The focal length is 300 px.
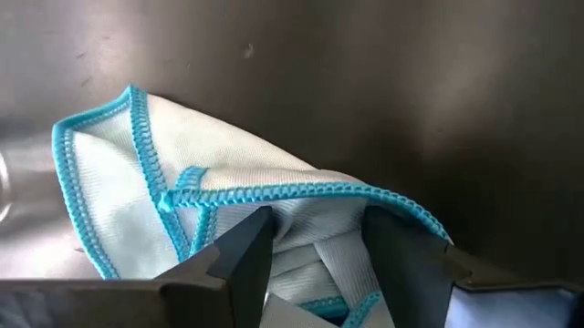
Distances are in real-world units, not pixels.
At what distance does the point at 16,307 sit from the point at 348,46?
4.00 inches

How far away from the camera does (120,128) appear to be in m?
0.120

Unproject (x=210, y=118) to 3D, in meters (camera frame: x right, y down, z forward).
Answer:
(-0.033, -0.019, 0.115)

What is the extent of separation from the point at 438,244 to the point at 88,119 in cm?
13.4

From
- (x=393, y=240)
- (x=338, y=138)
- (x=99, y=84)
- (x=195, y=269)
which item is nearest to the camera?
(x=195, y=269)

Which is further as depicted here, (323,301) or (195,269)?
(323,301)

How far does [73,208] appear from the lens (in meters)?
0.114

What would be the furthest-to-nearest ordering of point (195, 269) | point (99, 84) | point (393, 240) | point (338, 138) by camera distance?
point (99, 84)
point (338, 138)
point (393, 240)
point (195, 269)

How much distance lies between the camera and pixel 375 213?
9.6cm

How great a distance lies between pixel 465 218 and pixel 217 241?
79 millimetres

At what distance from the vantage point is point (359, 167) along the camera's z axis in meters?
0.105

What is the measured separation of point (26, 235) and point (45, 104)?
0.076 metres

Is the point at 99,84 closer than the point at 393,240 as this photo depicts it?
No

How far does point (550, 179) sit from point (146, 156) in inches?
5.32

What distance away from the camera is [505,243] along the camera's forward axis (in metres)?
0.094

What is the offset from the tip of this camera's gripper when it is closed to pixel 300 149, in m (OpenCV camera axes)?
(-0.008, -0.025, 0.000)

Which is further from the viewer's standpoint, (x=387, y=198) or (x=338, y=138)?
(x=338, y=138)

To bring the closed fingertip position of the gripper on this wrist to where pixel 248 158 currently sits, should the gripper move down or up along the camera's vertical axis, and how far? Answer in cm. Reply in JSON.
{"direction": "up", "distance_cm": 2.2}

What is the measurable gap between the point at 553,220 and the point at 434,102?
0.050 m

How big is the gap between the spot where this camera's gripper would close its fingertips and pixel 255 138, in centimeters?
3.9

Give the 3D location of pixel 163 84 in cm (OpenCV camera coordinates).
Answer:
(-5.6, -3.5, 12.5)

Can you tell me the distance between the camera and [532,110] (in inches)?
3.44

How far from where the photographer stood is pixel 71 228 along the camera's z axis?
15.1cm

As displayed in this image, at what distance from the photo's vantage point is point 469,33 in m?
0.090

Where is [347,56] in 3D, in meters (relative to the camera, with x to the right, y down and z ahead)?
(0.018, -0.038, 0.101)

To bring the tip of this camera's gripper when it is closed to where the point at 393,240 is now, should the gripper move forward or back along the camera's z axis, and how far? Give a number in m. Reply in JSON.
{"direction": "back", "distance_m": 0.027}

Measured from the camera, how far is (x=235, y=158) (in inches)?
4.29
